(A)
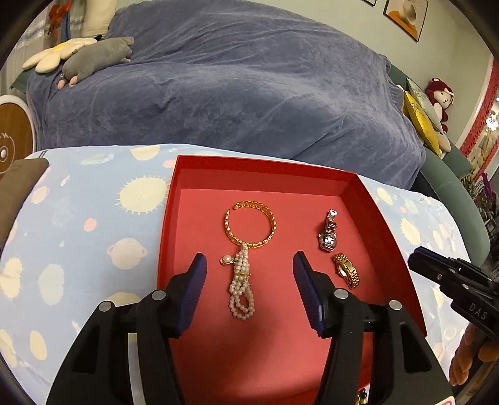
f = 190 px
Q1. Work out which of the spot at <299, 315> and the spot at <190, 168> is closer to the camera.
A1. The spot at <299, 315>

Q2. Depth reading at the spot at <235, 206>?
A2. 8.6 inches

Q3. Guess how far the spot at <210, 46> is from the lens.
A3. 27.8 inches

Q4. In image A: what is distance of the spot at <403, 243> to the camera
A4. 10.0 inches

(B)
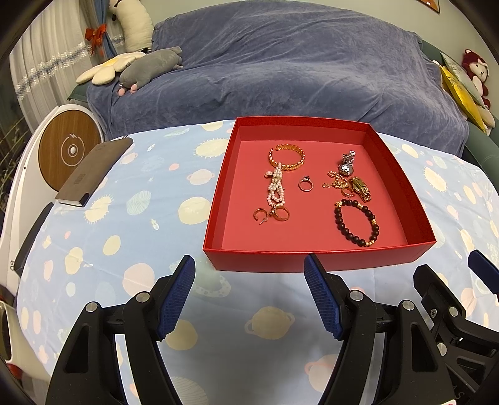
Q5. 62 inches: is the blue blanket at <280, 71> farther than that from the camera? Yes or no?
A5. No

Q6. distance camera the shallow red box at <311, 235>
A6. 8.3 inches

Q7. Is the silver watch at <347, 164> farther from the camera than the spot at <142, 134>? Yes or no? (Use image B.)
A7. No

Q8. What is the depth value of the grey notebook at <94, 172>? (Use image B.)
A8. 12.2 inches

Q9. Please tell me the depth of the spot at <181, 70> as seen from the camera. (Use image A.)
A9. 24.2 inches

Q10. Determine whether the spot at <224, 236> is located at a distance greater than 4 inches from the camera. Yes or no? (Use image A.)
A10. Yes

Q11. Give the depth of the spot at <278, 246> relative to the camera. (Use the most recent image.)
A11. 8.1 inches

